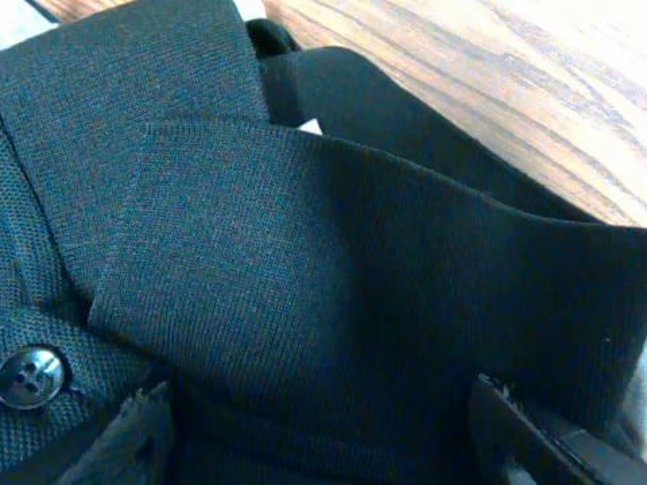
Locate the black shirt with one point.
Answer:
[334, 270]

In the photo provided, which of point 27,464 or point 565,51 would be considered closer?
point 27,464

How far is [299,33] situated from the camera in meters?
0.243

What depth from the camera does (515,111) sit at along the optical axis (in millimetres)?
235

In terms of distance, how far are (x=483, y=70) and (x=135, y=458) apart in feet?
0.804

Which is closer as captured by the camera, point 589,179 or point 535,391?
point 535,391

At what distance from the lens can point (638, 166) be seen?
227mm

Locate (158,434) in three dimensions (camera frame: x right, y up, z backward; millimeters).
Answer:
(-36, -41, -94)

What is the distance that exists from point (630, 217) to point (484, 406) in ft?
0.580

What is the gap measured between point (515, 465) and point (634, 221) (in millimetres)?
187

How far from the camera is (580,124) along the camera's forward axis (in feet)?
0.769

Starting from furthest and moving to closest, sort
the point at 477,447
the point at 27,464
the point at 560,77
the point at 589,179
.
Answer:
the point at 560,77 → the point at 589,179 → the point at 477,447 → the point at 27,464

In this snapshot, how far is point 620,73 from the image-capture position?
0.815 feet

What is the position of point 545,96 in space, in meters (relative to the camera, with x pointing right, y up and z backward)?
(0.122, 0.081, -0.239)

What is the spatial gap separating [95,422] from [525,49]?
0.275 metres

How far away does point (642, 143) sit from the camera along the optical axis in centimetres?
23.2

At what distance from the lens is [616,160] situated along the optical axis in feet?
0.747

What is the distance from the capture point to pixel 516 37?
253 millimetres
